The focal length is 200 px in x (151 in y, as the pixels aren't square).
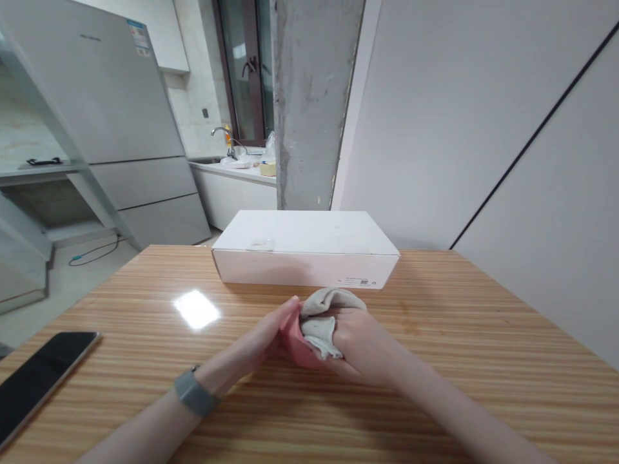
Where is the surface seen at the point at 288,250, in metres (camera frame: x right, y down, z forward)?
(-0.040, 0.045, 0.367)

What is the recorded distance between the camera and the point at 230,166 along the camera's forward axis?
1.185 metres

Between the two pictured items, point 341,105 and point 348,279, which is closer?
point 348,279

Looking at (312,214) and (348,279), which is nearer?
(348,279)

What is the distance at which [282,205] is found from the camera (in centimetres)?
87.8

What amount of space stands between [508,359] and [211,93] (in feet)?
8.244

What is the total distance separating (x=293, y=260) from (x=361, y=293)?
0.186 m

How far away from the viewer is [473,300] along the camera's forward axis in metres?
0.450

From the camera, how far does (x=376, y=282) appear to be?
1.435 ft

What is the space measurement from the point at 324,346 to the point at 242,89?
7.411 ft

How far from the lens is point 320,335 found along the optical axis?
0.234 metres

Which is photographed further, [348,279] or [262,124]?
[262,124]

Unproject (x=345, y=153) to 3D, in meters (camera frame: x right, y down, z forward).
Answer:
(0.109, -0.329, 0.651)

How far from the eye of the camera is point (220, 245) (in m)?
0.371

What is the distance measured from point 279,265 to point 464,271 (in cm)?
44.5

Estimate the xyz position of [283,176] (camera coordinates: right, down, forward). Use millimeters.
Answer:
(-103, -288, 776)

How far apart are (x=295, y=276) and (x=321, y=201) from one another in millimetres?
424

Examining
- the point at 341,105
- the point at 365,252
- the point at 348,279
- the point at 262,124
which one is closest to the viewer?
the point at 365,252

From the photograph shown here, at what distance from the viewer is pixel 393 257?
0.392 metres

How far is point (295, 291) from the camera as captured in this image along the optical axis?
44.5 cm

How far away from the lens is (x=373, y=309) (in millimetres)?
407

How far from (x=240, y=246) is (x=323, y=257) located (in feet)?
0.516

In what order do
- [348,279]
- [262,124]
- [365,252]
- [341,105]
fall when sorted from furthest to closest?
1. [262,124]
2. [341,105]
3. [348,279]
4. [365,252]
